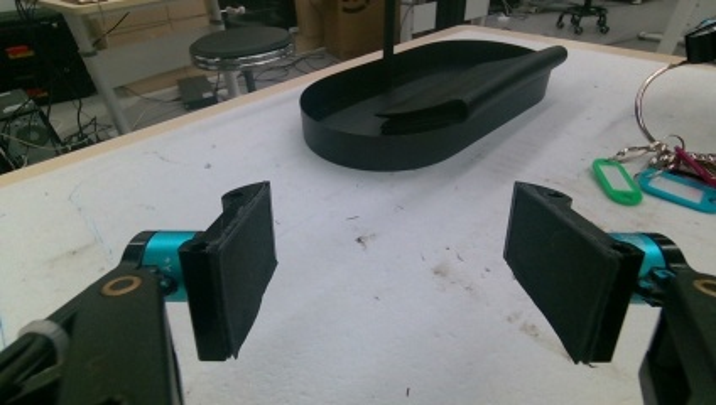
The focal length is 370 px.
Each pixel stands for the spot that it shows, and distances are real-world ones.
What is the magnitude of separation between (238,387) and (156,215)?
0.150m

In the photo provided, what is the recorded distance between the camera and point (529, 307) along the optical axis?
0.595ft

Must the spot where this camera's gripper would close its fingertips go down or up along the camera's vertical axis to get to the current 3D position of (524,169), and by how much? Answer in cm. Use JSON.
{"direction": "up", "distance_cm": 3.3}

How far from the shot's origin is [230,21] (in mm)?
1847

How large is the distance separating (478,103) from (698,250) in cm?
15.6

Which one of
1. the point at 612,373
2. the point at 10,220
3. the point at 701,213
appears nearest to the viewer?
the point at 612,373

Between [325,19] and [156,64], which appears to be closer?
[156,64]

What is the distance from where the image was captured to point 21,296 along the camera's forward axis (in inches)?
7.92

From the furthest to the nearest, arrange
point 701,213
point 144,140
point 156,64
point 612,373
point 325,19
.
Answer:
point 325,19 > point 156,64 > point 144,140 > point 701,213 > point 612,373

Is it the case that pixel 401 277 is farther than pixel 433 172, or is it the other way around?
pixel 433 172

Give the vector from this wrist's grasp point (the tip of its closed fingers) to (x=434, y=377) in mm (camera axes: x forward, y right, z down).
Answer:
(43, 23, 67)

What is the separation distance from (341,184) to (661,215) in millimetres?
210

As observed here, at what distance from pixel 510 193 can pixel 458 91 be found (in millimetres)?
88

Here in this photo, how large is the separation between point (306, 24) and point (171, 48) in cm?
118.1

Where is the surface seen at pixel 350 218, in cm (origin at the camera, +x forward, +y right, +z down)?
(24.1, -0.5, 1.0)

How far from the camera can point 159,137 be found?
0.349 m

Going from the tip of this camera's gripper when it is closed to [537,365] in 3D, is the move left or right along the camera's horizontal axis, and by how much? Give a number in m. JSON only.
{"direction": "right", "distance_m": 0.069}

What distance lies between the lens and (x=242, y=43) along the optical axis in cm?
107.6

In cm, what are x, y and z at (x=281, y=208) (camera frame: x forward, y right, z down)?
(25.3, -5.3, 0.4)

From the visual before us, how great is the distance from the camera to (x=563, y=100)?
1.236 feet

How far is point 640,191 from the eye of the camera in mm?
246

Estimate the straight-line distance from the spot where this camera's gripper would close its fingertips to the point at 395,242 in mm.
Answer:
111

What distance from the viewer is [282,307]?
0.615ft

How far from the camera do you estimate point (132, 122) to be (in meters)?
1.874

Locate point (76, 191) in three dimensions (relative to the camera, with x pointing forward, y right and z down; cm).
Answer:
(28.1, -21.8, -0.9)

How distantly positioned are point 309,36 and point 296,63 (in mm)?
315
